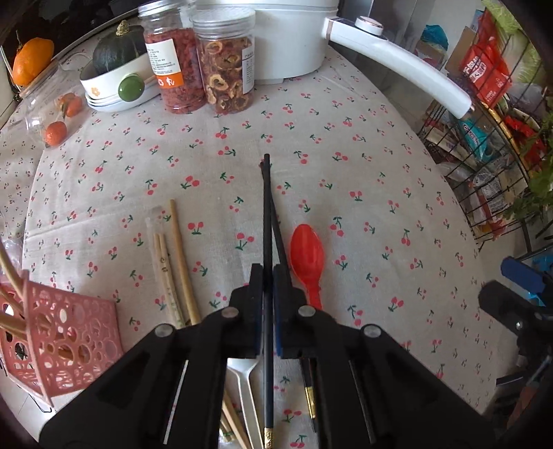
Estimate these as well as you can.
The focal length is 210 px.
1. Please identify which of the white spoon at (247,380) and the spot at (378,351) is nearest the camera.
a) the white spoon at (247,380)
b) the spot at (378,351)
b) the spot at (378,351)
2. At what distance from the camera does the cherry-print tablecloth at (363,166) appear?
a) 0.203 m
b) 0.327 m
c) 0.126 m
a) 0.203 m
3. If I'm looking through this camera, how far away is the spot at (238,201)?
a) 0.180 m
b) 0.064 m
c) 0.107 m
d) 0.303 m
a) 0.180 m
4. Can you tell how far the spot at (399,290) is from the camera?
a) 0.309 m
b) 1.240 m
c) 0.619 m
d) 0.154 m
d) 0.154 m
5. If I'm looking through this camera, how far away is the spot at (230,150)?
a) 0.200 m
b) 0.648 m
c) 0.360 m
a) 0.200 m
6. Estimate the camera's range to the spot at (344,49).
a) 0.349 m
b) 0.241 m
a) 0.349 m
